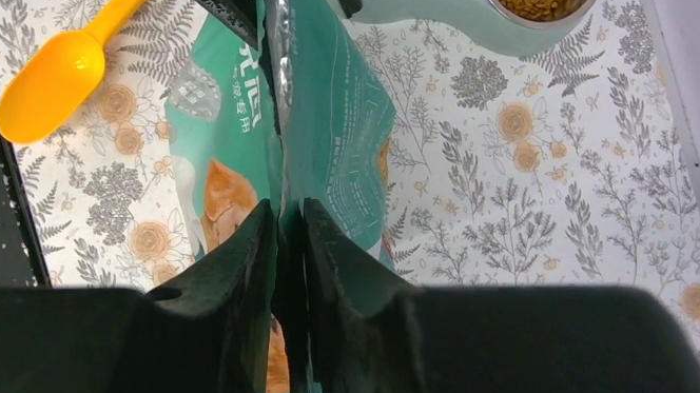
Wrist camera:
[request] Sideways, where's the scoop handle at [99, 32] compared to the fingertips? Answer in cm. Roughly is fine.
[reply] left by 18 centimetres
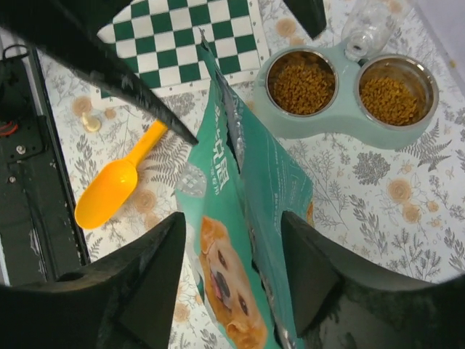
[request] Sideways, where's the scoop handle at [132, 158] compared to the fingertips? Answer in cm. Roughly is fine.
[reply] left by 16 centimetres
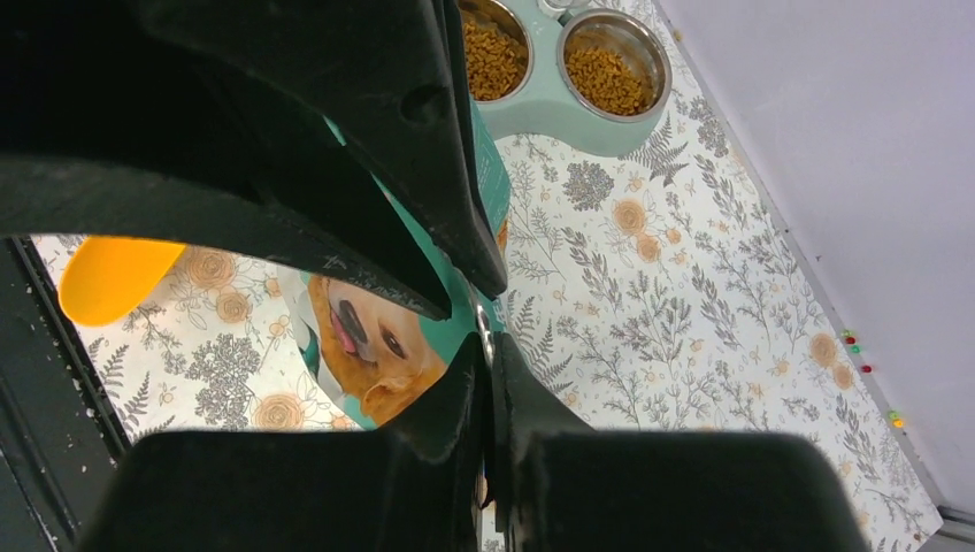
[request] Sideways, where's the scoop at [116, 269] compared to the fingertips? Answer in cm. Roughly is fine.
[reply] left by 30 centimetres
